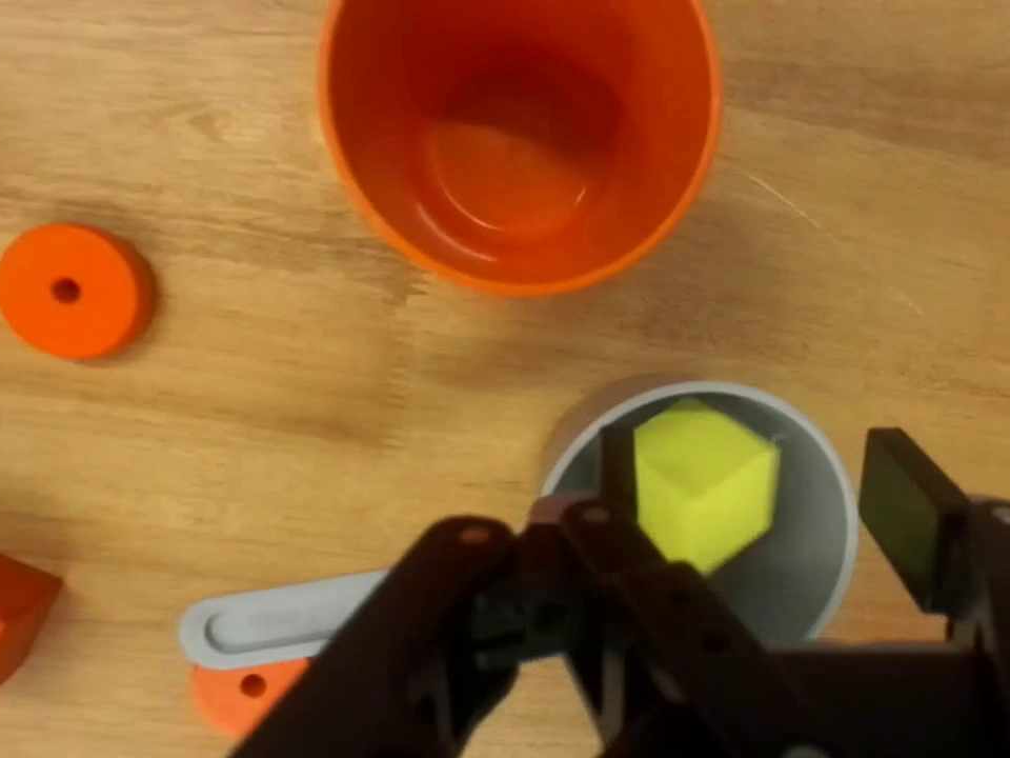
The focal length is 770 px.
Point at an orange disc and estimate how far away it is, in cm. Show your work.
Pixel: (75, 277)
Opposite edges: (65, 357), (83, 226)
Size in pixels = sqrt((83 - 65)**2 + (357 - 226)**2) = 132 px
Actual size ~ 3.6 cm
Distance from the camera = focal length * actual size / size in pixels = 770 * 3.6 / 132 = 21.0 cm
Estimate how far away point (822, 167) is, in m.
0.25
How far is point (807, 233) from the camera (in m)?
0.25
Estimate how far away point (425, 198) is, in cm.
22.2
